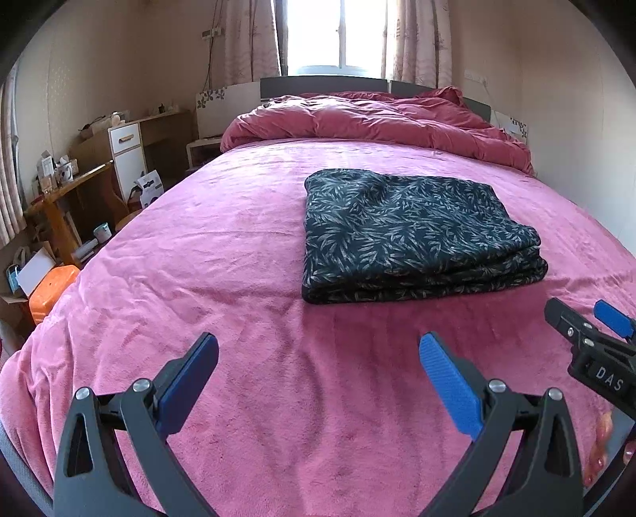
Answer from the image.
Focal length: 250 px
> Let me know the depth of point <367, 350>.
~18.8 centimeters
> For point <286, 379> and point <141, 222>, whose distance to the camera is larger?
point <141, 222>
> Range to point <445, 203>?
~29.2 centimeters
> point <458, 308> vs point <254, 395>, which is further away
point <458, 308>
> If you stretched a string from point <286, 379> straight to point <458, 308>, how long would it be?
~17.9 centimeters
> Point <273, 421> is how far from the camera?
~14.1 centimeters
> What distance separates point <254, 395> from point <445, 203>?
~31.3 centimeters
